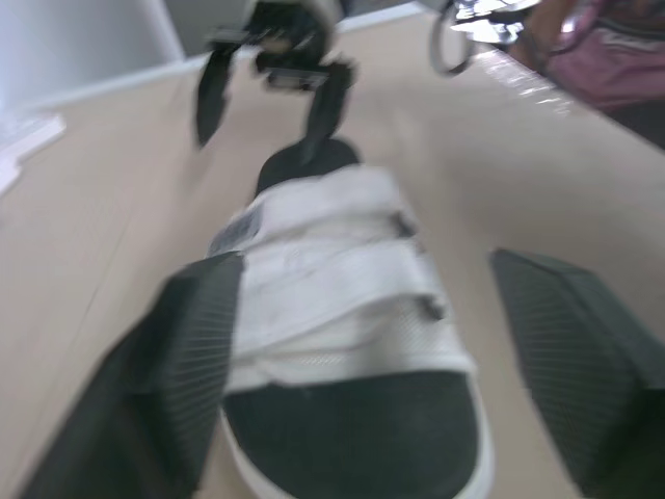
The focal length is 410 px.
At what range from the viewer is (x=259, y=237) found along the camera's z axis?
17.7 cm

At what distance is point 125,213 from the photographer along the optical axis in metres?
0.35

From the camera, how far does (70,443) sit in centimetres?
6.3

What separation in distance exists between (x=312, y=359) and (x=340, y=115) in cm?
19.2

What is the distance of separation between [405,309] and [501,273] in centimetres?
5.3

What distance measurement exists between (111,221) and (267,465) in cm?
29.2

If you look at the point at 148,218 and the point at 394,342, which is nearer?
the point at 394,342

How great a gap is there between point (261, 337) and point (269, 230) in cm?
5.1

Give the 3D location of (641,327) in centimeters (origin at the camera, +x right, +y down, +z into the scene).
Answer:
(4.8, 1.2, 6.2)

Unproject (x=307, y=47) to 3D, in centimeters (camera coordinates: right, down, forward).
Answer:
(-1.8, -13.1, 26.0)

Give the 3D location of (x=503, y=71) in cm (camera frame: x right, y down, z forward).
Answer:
(19.1, -20.3, 45.7)

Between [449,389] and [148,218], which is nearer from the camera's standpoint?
[449,389]

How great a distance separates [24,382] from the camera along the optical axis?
22.5 cm

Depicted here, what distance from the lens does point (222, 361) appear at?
3.27 inches

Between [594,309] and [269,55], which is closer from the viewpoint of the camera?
[594,309]

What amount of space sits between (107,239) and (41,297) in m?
0.07

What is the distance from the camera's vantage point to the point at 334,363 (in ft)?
0.47

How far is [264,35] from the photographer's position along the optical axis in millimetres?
258

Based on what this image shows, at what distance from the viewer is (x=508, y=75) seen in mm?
450

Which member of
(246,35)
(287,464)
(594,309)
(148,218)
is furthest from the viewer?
(148,218)

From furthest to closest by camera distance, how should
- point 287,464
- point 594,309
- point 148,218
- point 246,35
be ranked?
point 148,218
point 246,35
point 287,464
point 594,309

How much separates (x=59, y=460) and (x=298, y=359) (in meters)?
0.09

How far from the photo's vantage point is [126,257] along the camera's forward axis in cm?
30.3
